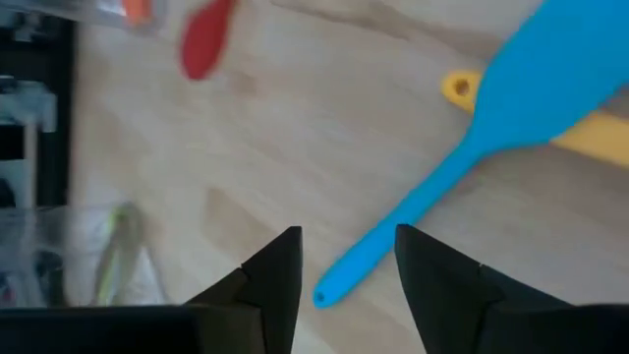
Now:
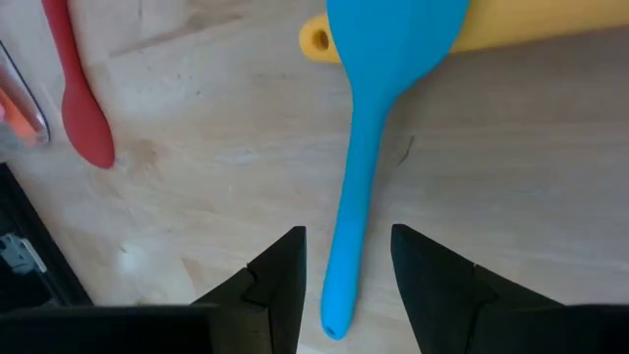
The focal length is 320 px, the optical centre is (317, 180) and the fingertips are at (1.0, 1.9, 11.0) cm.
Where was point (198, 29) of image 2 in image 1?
[365, 27]
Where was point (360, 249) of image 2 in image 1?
[391, 244]
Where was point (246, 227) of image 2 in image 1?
[297, 186]
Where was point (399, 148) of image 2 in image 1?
[468, 185]
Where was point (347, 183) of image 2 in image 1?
[415, 193]
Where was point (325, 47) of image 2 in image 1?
[462, 94]
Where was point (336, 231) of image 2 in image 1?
[380, 224]
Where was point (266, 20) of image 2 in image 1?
[426, 53]
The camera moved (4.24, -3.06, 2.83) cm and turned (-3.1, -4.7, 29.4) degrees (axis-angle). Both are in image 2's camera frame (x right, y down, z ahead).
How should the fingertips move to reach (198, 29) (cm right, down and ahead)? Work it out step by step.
Same point in image 1: (365, 27)
Lens distortion: small
With the camera's turn undone = (365, 27) rotated by (3.1, 4.7, -29.4) degrees = (304, -6)
Parallax in x = 304 - 198 = 106 px
Pixels from centre = 304 - 317 = -13 px
Depth = (focal length * move right - pixels from centre * move ahead) / parallax = (320 * 4.24 - (-13) * 2.83) / 106 = (1356.8 - (-36.79)) / 106 = 1393.59 / 106 = 13.1 cm
Right of the camera = (x - centre x) * depth / focal length = (198 - 317) * 13.1 / 320 = -4.9 cm
Down from the camera = (y - centre y) * depth / focal length = (29 - 180) * 13.1 / 320 = -6.2 cm
From the fingertips = (right, down, depth) - fingertips = (-4.9, -6.2, 13.1) - (1.0, 1.9, 11.0) = (-5.9, -8.1, 2.1) cm
Between the fingers? no
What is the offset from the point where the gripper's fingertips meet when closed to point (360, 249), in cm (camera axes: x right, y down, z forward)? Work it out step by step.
Same point in image 1: (391, 244)
Lens distortion: small
With the camera's turn undone = (391, 244) rotated by (3.1, 4.7, -29.4) degrees = (436, 176)
Parallax in x = 436 - 360 = 76 px
Pixels from centre = 436 - 317 = 119 px
Depth = (focal length * move right - pixels from centre * move ahead) / parallax = (320 * 4.24 - 119 * 2.83) / 76 = (1356.8 - 336.77) / 76 = 1020.03 / 76 = 13.4 cm
Right of the camera = (x - centre x) * depth / focal length = (360 - 317) * 13.4 / 320 = 1.8 cm
Down from the camera = (y - centre y) * depth / focal length = (249 - 180) * 13.4 / 320 = 2.9 cm
From the fingertips = (right, down, depth) - fingertips = (1.8, 2.9, 13.4) - (1.0, 1.9, 11.0) = (0.8, 1.0, 2.4) cm
Between the fingers? no
